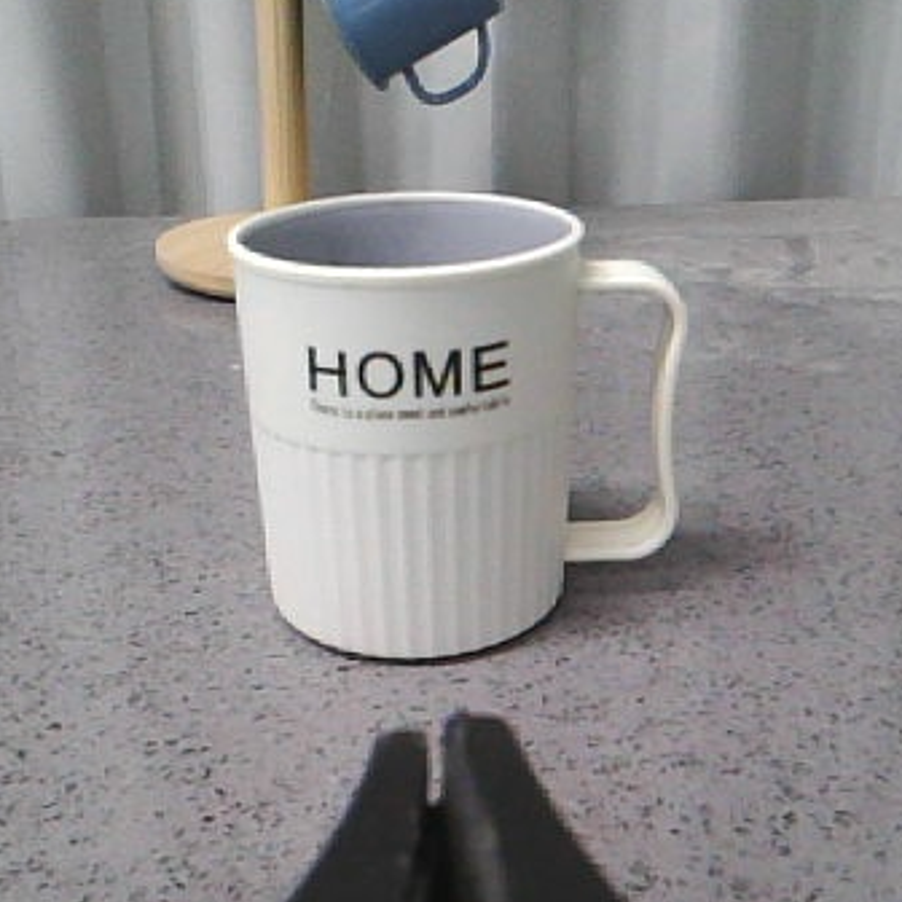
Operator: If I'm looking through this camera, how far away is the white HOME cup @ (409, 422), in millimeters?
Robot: roughly 287 mm
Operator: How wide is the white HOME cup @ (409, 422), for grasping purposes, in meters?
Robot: roughly 0.103 m
